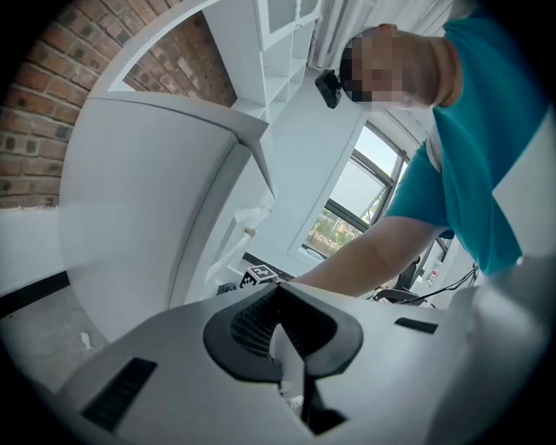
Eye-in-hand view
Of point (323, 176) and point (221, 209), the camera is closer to point (221, 209).
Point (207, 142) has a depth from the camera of 93 millimeters.
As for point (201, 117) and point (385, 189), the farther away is point (385, 189).
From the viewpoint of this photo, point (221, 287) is 403 millimeters away.
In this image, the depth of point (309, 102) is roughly 1218 millimeters.
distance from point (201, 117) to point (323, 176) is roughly 1447 millimeters
